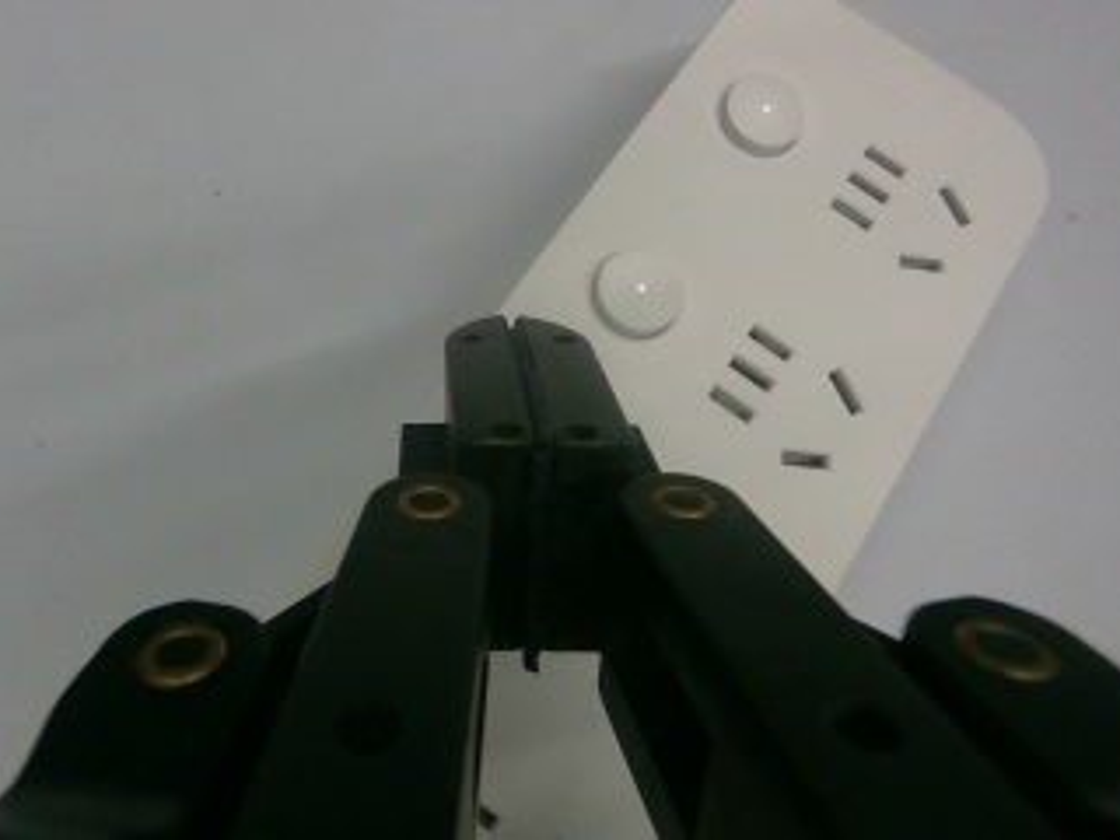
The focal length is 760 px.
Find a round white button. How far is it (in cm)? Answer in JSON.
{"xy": [638, 292], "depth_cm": 12.4}
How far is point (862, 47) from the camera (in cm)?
14.1
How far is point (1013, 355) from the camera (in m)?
0.161
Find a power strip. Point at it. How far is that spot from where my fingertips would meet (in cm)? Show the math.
Where the fingertips would meet: at (492, 387), depth: about 10.8 cm
Power strip: at (838, 246), depth: about 13.1 cm
Forward = object depth - fingertip depth = 13.1 - 10.8 = 2.3 cm
Right of the fingertips: about 6.1 cm
Down from the fingertips: about -2.5 cm
Distance = sqrt(forward^2 + right^2 + down^2) = sqrt(2.3^2 + 6.1^2 + (-2.5)^2) = 7.0 cm
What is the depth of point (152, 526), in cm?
13.9
